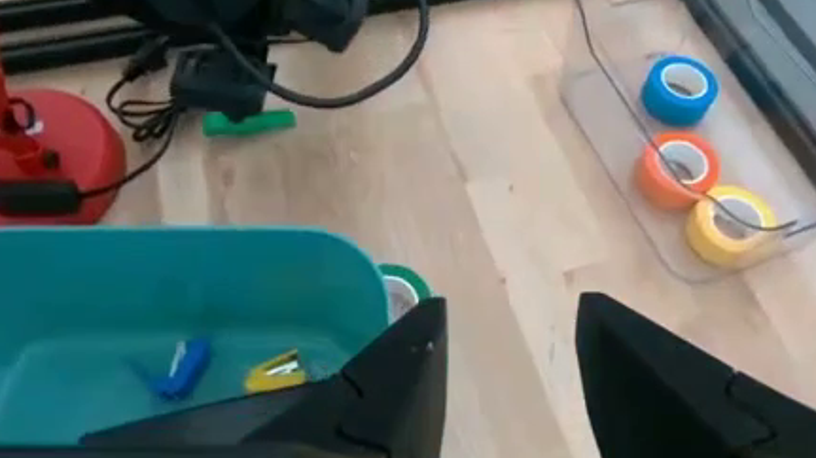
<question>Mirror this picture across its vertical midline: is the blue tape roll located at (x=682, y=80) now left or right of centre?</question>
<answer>Left.</answer>
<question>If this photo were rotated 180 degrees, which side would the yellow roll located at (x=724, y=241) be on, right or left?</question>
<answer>Left.</answer>
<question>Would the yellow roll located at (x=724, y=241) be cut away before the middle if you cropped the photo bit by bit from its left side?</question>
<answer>No.</answer>
